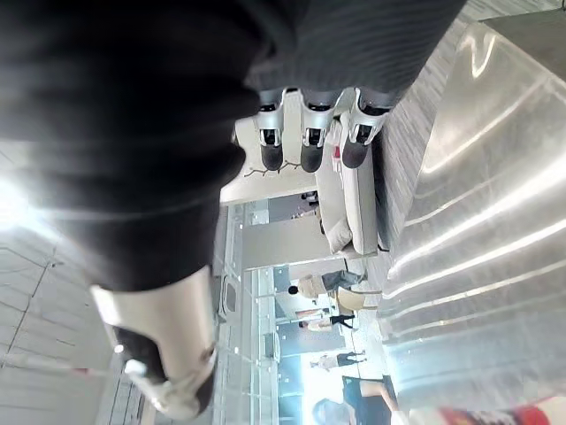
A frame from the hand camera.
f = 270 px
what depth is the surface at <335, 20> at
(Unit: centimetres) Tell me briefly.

I'd say 6.1 centimetres.

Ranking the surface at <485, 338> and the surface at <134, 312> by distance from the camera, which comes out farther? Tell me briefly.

the surface at <485, 338>

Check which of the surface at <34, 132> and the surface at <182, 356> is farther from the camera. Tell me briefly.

It's the surface at <182, 356>.

